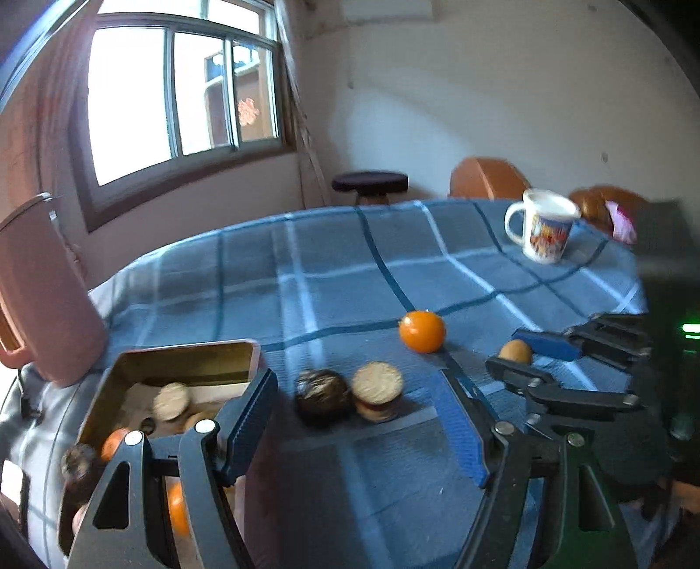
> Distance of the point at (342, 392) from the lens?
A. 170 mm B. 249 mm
A
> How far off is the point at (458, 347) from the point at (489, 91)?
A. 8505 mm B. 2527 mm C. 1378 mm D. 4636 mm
B
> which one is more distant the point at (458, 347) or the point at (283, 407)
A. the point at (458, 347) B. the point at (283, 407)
A
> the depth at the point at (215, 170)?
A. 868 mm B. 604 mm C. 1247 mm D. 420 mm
C
